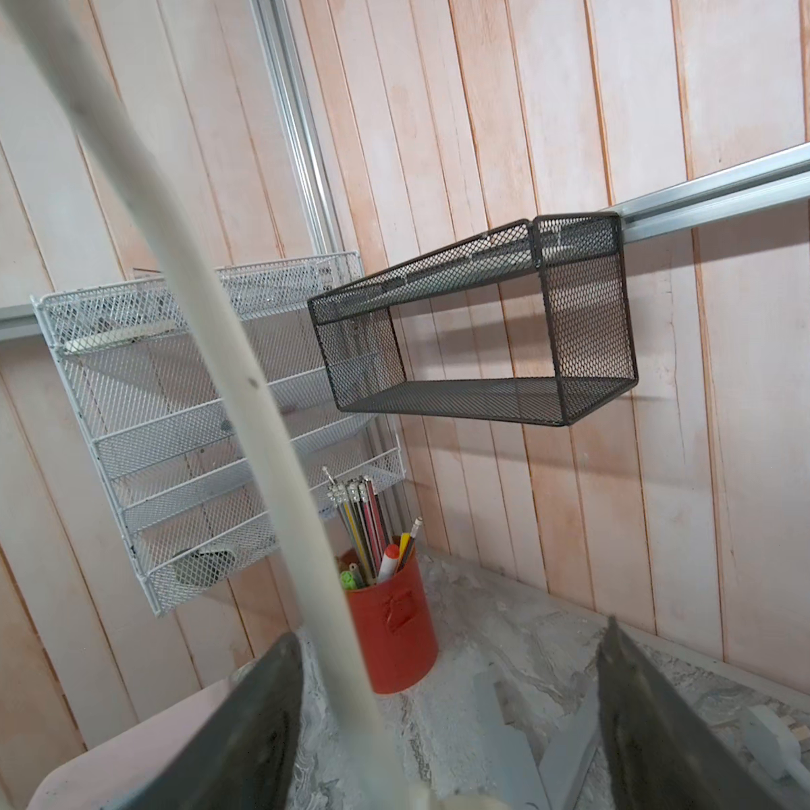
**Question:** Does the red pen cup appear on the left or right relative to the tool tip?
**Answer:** Left.

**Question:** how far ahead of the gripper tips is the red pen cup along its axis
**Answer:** 253 mm.

